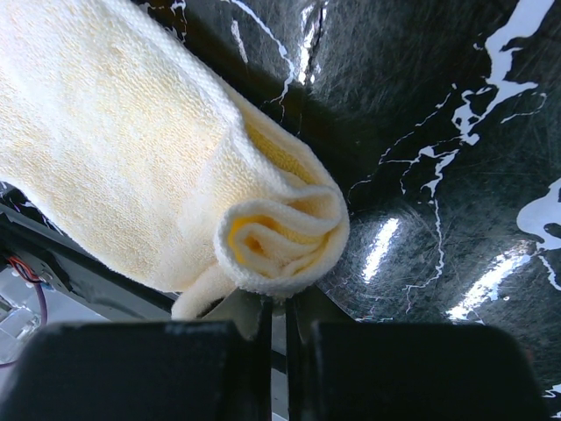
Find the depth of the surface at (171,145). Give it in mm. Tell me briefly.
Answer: The surface at (171,145) lies at roughly 121 mm from the camera.
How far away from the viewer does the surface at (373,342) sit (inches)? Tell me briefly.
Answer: From the viewpoint of this photo, the surface at (373,342) is 1.3 in away.
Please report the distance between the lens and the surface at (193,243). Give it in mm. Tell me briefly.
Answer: Along the camera's viewing axis, the surface at (193,243) is 152 mm out.
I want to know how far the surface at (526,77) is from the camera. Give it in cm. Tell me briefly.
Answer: The range from the camera to the surface at (526,77) is 7.3 cm.
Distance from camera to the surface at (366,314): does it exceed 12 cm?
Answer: yes
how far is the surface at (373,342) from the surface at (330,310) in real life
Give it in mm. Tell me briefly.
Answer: A string stretched from the surface at (330,310) to the surface at (373,342) would measure 53 mm.
